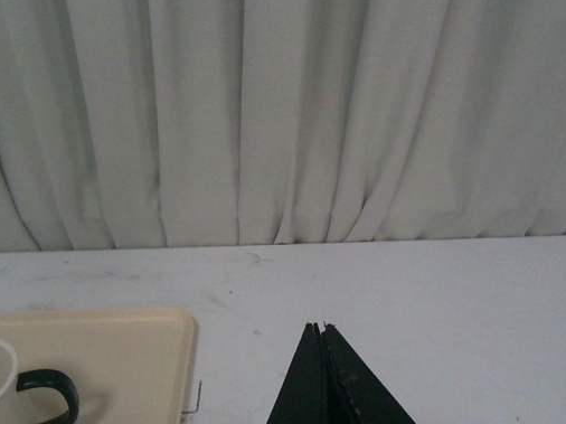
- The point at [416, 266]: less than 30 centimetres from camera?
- no
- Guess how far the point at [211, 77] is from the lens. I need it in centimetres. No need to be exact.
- Roughly 49 centimetres from the viewpoint.
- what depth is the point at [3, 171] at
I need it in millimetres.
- Around 538 millimetres.
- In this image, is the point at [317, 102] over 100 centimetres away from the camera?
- no
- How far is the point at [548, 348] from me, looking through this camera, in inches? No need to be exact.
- I'd estimate 18 inches.
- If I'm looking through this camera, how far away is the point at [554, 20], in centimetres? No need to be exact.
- 48 centimetres, roughly.
